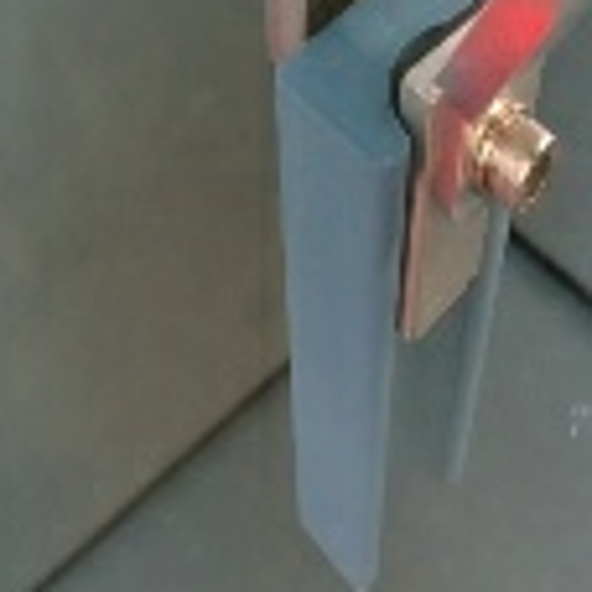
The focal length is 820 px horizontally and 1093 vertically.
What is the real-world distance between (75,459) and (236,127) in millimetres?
127

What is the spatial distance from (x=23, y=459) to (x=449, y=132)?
9.57 inches

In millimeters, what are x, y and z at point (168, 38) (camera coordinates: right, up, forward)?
(-52, 79, 349)

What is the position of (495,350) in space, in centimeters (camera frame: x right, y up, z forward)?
(9.5, -2.0, 38.2)

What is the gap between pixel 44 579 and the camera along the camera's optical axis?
316mm

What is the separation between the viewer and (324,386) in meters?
0.163

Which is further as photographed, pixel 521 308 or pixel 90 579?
pixel 521 308

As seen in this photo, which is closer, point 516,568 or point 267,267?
point 516,568

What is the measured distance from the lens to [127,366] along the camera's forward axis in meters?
0.335

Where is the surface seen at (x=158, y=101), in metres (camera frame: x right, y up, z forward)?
(-0.056, 0.059, 0.345)

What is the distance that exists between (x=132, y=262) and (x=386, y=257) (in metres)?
0.223

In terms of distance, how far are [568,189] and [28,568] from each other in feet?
0.916

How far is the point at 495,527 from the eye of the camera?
13.09 inches

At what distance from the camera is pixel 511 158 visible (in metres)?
0.114

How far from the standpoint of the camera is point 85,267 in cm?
32.8

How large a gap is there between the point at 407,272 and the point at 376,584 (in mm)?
210

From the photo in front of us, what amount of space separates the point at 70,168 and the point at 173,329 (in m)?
0.063

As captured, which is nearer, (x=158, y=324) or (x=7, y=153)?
(x=7, y=153)

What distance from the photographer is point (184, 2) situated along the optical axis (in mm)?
352

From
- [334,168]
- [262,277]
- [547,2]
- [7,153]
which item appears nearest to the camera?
[547,2]

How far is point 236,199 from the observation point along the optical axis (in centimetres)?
36.1

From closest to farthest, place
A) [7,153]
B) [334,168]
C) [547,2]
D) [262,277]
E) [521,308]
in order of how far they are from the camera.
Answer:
[547,2]
[334,168]
[7,153]
[262,277]
[521,308]

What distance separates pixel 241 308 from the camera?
0.362 meters
